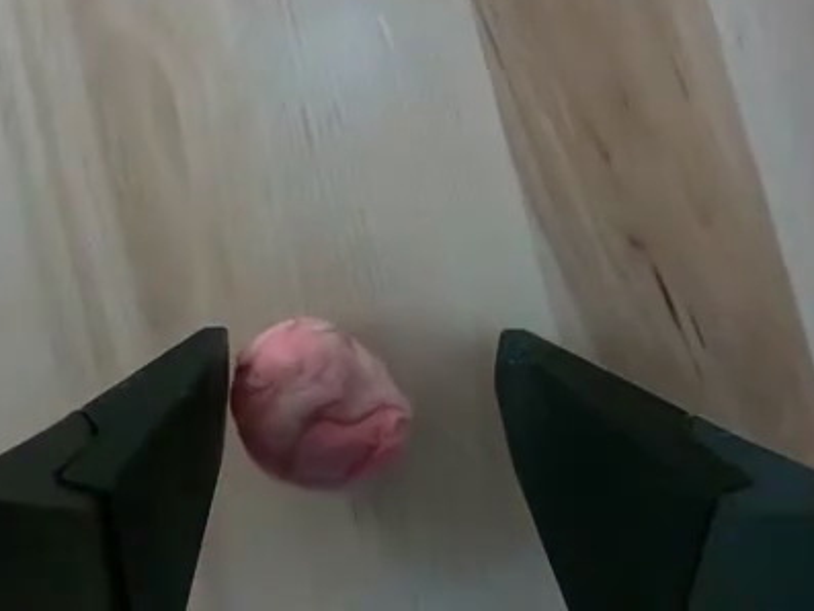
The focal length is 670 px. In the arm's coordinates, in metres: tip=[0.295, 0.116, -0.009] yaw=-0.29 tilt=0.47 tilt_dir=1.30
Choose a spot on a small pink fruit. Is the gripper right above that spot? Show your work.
Small pink fruit: at (320, 404)
Spot straight below the gripper: (378, 364)
Error right in the picture ≈ -0.010 m
Error up in the picture ≈ -0.005 m
Picture right, in the arm's axes = (cos(yaw), sin(yaw)) = (cos(-0.29), sin(-0.29)) = (0.958, -0.286)
Picture up, in the arm's axes = (-sin(yaw), cos(yaw)) = (0.286, 0.958)
Move = error right · picture right + error up · picture up = -0.010 · (0.958, -0.286) + (-0.005) · (0.286, 0.958) = (-0.011, -0.002) m
New position = tip + move = (0.295, 0.116) + (-0.011, -0.002) = (0.284, 0.114) m
Length of the move = √((-0.011)² + (-0.002)²) = 0.011 m
Lined up (within 0.02 m)? 0.011 < 0.02, so yes
